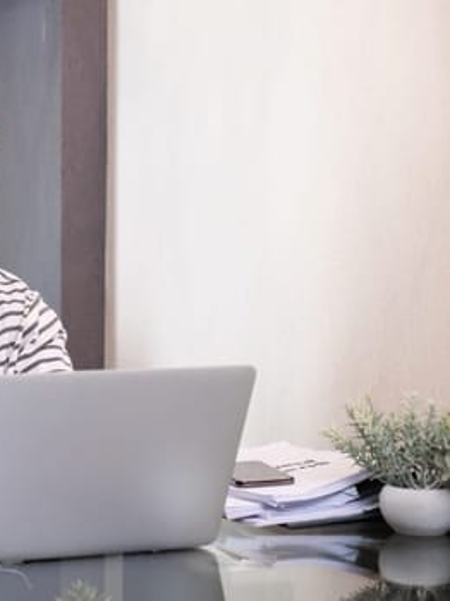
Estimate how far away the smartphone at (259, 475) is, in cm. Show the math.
Opposite edges: (232, 477), (293, 477)
Actual size across the line of sight ≈ 7.6 cm
Size in pixels = 293 - 232 = 61 px
Focal length ≈ 2460 px
Distance from the camera = focal length · actual size / size in pixels = 2460 · 7.6 / 61 = 306.5 cm
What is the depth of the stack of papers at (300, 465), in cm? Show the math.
Opposite edges: (237, 453), (368, 476)
Actual size across the line of sight ≈ 16.1 cm
Size in pixels = √((368 - 237)² + (476 - 453)²) = 133 px
Distance from the camera = focal length · actual size / size in pixels = 2460 · 16.1 / 133 = 297.8 cm
